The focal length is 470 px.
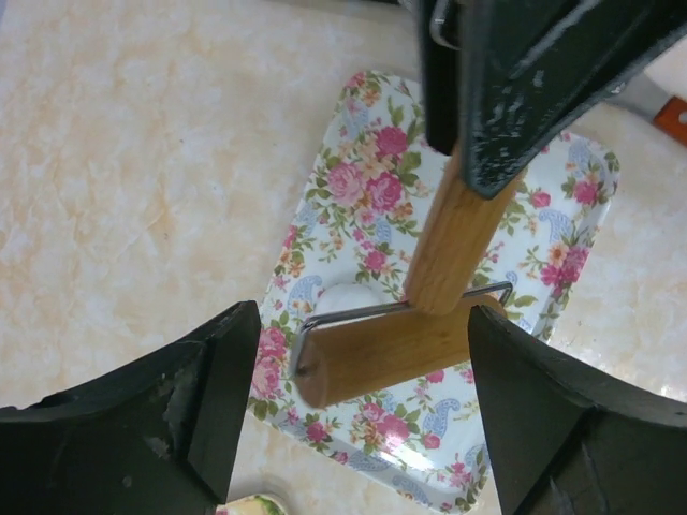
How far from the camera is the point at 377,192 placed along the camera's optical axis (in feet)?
1.211

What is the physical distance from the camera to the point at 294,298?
389mm

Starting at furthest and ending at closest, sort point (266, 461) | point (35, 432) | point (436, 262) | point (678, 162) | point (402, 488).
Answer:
point (266, 461) → point (402, 488) → point (678, 162) → point (436, 262) → point (35, 432)

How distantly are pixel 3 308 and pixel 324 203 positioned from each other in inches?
14.01

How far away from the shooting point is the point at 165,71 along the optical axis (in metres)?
0.425

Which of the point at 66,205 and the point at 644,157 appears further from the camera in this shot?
the point at 66,205

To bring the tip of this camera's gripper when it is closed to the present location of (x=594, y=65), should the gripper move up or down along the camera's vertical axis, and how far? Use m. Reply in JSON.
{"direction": "up", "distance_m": 0.069}

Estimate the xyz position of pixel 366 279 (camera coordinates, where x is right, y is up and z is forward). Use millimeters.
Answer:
(19, -18, 371)

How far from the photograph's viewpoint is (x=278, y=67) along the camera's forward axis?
0.395 m

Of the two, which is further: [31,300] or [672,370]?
[31,300]

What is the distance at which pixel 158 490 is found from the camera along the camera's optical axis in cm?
8.0

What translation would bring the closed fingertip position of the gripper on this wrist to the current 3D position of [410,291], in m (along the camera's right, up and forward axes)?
(0.021, 0.006, 0.031)

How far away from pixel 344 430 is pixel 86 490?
0.339 m

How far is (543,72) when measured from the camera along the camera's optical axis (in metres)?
0.117

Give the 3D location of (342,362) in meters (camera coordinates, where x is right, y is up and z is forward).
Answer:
(0.000, -0.038, 0.169)

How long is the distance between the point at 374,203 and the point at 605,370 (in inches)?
8.36

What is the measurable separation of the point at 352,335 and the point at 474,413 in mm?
221

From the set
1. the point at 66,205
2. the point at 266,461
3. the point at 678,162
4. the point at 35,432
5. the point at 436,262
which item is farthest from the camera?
the point at 66,205

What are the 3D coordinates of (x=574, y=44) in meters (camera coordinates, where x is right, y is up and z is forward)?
(0.058, 0.054, 0.114)

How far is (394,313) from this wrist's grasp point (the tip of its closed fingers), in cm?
3.9

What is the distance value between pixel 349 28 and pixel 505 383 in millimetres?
348

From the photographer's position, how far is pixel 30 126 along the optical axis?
1.529 feet

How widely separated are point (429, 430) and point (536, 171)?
21.5cm

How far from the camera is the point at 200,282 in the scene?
0.417 metres

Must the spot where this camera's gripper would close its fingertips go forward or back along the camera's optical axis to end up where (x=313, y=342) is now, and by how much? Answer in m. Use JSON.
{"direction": "forward", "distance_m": 0.021}

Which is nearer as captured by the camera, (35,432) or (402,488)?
(35,432)

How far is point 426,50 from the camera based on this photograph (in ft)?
0.455
